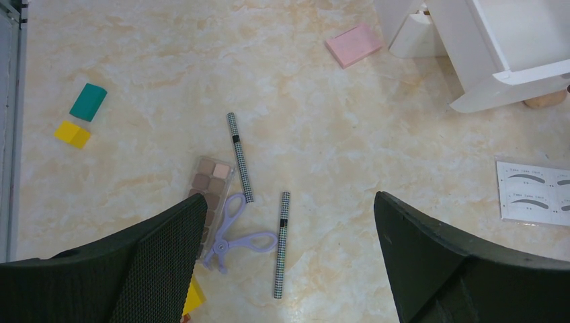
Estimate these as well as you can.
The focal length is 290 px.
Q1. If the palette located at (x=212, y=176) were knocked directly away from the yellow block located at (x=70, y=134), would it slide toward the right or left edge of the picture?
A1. Right.

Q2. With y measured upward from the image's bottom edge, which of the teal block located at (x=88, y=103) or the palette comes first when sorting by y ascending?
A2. The palette.

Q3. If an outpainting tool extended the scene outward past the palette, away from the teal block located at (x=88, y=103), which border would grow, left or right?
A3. Right.

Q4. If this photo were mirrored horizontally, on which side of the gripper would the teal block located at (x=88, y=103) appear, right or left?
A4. Right.

